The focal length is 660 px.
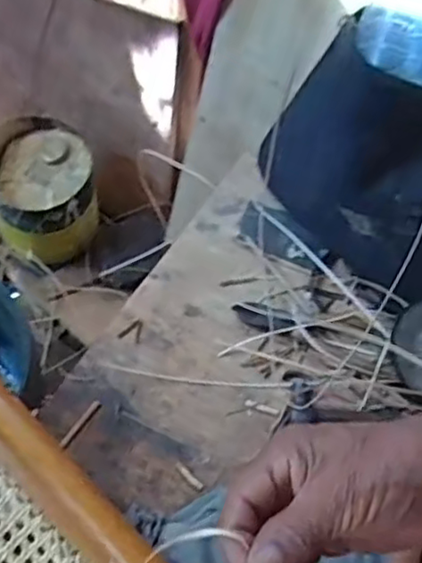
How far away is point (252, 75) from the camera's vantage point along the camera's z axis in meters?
0.720

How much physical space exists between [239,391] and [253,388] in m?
0.013

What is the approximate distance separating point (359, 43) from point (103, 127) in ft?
1.904

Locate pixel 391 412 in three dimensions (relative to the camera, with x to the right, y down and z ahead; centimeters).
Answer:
(15.7, 11.5, 57.0)

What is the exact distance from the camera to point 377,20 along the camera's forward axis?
0.560 m

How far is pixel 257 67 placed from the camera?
2.333ft

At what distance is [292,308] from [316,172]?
0.413 ft

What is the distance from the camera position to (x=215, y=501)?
489 mm

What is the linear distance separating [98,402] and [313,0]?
1.437 ft

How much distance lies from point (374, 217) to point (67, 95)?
25.41 inches

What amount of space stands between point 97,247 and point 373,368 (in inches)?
22.20

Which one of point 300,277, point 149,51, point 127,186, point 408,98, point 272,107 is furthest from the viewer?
point 127,186

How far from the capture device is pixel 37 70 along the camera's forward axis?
106.3cm

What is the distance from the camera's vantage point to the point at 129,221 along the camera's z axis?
1041 mm

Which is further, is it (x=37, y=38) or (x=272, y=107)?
(x=37, y=38)

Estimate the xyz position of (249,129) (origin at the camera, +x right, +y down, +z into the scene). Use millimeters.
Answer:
(43, -170, 768)

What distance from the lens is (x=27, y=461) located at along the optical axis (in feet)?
1.502

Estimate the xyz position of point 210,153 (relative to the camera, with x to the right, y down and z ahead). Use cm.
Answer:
(-0.2, -15.1, 80.9)

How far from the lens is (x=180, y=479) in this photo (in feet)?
1.780

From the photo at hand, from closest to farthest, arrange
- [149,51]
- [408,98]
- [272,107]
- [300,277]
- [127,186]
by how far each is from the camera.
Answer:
[408,98], [300,277], [272,107], [149,51], [127,186]

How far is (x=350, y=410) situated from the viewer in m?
0.575

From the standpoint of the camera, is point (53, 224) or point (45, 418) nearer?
point (45, 418)
